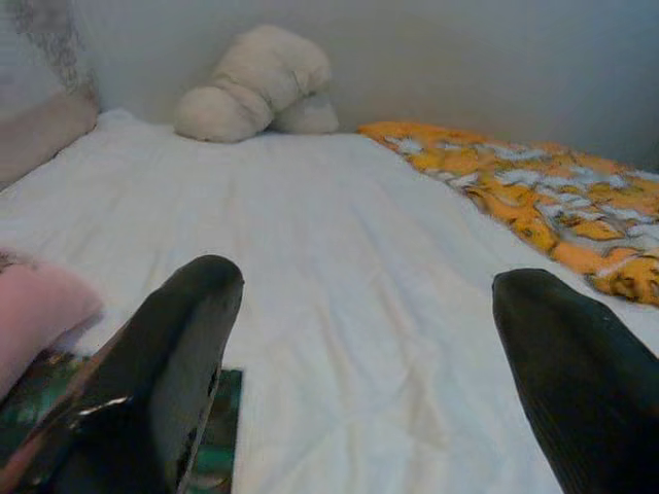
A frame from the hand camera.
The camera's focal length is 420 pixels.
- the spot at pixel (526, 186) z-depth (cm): 90.5
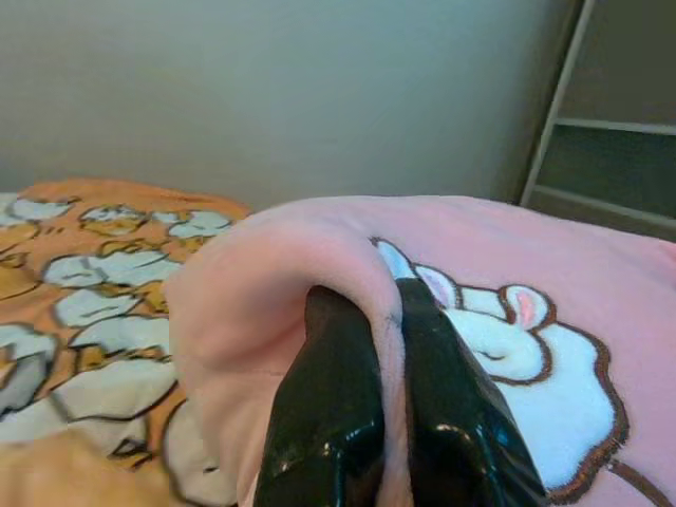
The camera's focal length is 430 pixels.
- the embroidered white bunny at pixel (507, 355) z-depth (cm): 11.1
